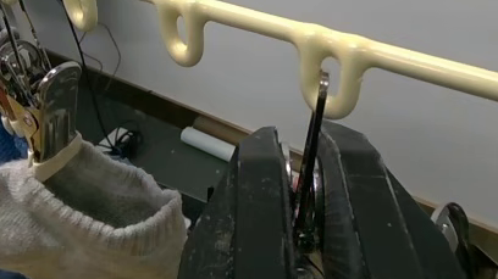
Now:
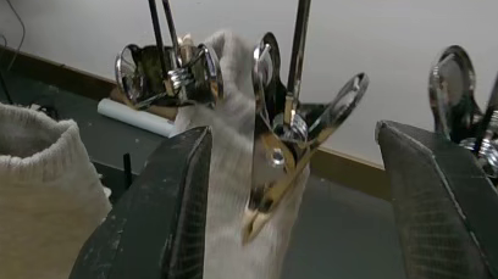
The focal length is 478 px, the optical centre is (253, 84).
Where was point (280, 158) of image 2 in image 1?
moved
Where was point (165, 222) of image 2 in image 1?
on the gripper
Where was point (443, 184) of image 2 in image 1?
on the gripper
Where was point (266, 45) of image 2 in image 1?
moved
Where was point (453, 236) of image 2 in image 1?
on the gripper
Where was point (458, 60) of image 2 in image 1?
on the gripper
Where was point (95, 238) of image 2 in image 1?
on the gripper
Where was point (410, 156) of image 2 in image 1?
on the gripper
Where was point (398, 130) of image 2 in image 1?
on the gripper
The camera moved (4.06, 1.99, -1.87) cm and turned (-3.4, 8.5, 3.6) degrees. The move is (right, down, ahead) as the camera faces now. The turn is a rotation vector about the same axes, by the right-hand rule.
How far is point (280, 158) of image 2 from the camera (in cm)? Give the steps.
In image 1: it moved, so can't triangulate
Depth ≈ 15.8 cm
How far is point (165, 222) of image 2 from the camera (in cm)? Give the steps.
In image 1: it moves with the camera, so can't triangulate
Depth ≈ 6.8 cm
